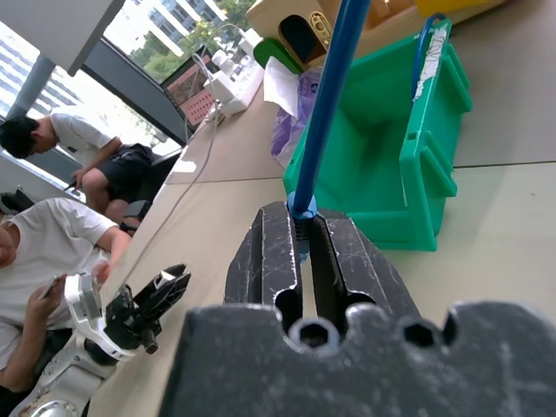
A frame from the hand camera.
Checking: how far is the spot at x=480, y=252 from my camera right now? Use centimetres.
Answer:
22.9 centimetres
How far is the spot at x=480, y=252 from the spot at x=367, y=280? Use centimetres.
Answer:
20.5 centimetres
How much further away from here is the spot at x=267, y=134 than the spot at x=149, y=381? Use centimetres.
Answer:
18.7 centimetres
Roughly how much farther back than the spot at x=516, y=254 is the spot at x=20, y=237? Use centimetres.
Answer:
72.1 centimetres
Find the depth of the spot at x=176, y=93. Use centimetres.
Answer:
101.9 centimetres
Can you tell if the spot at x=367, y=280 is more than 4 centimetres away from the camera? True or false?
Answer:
True
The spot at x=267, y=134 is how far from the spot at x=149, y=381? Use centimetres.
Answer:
40.0 centimetres
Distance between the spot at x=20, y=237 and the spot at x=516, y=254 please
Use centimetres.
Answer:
111.2 centimetres
